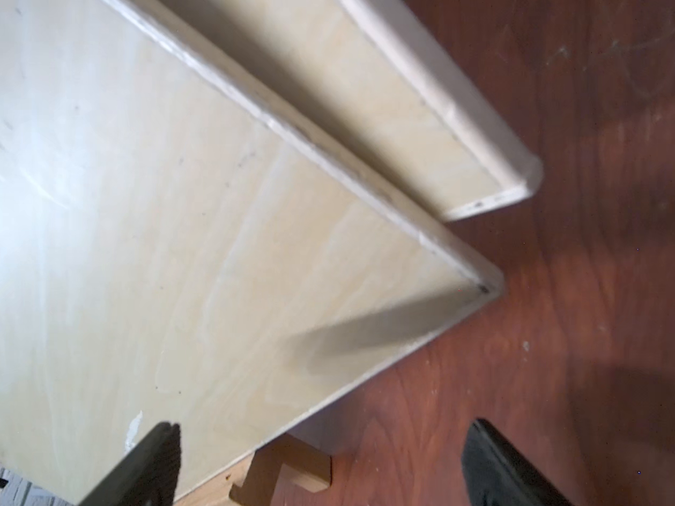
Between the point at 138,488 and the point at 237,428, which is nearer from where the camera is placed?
the point at 138,488

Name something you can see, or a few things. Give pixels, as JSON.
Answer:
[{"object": "small wooden easel", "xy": [259, 484]}]

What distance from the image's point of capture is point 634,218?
93 millimetres

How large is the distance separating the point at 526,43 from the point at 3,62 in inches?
6.67

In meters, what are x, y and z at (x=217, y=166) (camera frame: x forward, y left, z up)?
(0.076, 0.026, 0.017)

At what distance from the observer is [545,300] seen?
11.0 centimetres

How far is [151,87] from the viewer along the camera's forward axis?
0.068 metres

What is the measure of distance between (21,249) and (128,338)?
0.144 feet

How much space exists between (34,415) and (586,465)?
270 mm

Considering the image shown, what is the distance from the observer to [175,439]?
0.096 m

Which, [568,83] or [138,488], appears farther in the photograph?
[568,83]

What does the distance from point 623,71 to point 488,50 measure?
7.4 cm

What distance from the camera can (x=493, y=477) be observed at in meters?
0.083

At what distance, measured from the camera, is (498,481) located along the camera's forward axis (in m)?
0.080

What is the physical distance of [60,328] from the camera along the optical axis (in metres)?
0.139

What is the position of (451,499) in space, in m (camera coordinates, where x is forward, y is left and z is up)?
(0.125, -0.037, -0.076)

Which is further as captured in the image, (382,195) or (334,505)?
(334,505)

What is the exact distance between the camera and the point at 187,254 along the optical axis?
0.096 meters
